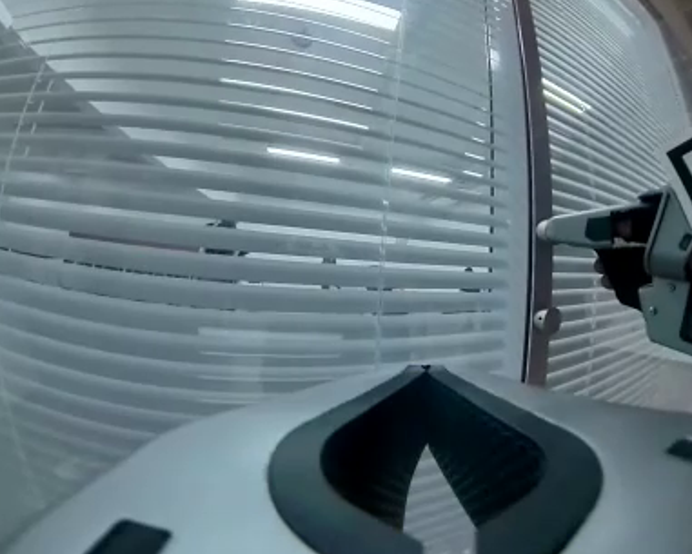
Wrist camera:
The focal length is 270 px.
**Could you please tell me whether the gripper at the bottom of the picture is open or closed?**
The gripper looks closed, as its fingertips are touching.

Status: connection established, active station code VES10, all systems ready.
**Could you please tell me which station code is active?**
VES10

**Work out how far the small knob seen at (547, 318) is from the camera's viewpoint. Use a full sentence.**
The range from the camera to the small knob seen at (547, 318) is 0.245 meters.

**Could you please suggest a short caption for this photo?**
Robot gripper facing window blinds

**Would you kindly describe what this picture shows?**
A gripper points toward a glass surface with horizontal blinds and a dark vertical frame, while part of another robotic device reaches in from the right.

